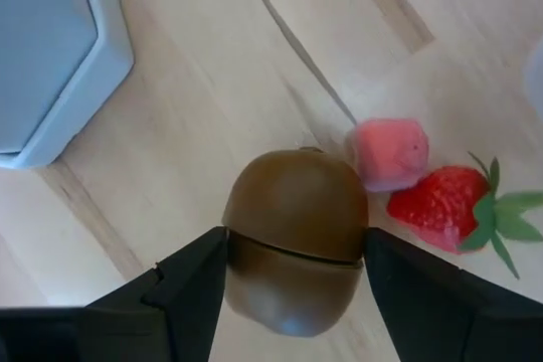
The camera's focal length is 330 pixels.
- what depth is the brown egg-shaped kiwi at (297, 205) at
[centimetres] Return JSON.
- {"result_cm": 10}
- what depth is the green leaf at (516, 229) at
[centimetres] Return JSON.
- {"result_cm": 11}
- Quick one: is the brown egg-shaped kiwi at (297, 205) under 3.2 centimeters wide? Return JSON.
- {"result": false}
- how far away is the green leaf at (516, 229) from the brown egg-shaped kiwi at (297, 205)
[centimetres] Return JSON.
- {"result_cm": 8}
